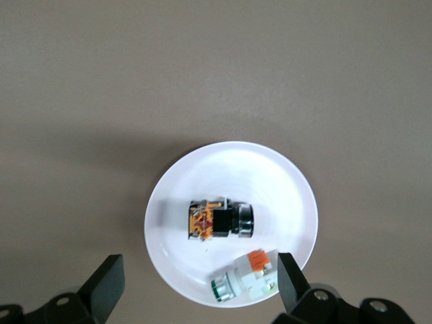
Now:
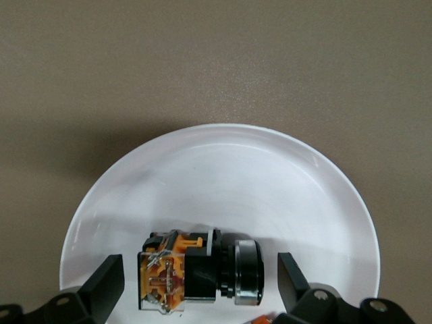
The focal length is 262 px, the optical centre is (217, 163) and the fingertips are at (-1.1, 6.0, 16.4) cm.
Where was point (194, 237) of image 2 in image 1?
[216, 202]
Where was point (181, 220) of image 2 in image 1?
[209, 193]
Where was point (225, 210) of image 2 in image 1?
[233, 188]
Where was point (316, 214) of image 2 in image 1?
[284, 191]
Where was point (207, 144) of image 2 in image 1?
[223, 152]
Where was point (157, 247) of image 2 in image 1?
[197, 206]
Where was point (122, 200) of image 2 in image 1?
[176, 182]
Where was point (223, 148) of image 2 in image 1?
[232, 154]
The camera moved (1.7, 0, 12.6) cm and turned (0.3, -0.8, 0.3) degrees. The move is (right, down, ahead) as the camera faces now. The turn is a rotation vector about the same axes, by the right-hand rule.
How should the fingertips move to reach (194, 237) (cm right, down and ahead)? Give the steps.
In image 1: (216, 202)
Lens distortion: small
With the camera's turn undone = (216, 202) rotated by (-0.3, 0.8, -0.3) degrees = (220, 203)
Parallax in y = 203 - 237 = -34 px
Pixels from centre = 203 - 163 = 40 px
Depth = (focal length * move down - pixels from centre * move ahead) / parallax = (262 * 0 - 40 * 12.6) / (-34) = (0 - 504) / (-34) = -504 / (-34) = 14.8 cm
Right of the camera = (x - centre x) * depth / focal length = (194 - 217) * 14.8 / 262 = -1.3 cm
Down from the camera = (y - centre y) * depth / focal length = (237 - 163) * 14.8 / 262 = 4.2 cm
From the fingertips = (right, down, depth) - fingertips = (-1.3, 4.2, 14.8) - (-1.1, 6.0, 16.4) = (-0.2, -1.8, -1.6) cm
Between the fingers? no
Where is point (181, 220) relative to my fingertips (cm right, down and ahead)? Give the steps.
In image 1: (209, 193)
Lens distortion: small
With the camera's turn undone = (209, 193) rotated by (-0.3, 0.8, -0.3) degrees = (213, 194)
Parallax in x = 213 - 181 = 32 px
Pixels from centre = 213 - 217 = -4 px
Depth = (focal length * move right - pixels from centre * move ahead) / parallax = (262 * 1.7 - (-4) * 12.6) / 32 = (445.4 - (-50.4)) / 32 = 495.8 / 32 = 15.5 cm
Right of the camera = (x - centre x) * depth / focal length = (181 - 217) * 15.5 / 262 = -2.1 cm
Down from the camera = (y - centre y) * depth / focal length = (220 - 163) * 15.5 / 262 = 3.4 cm
From the fingertips = (right, down, depth) - fingertips = (-2.1, 3.4, 15.5) - (-1.1, 6.0, 16.4) = (-1.0, -2.6, -0.9) cm
Between the fingers? no
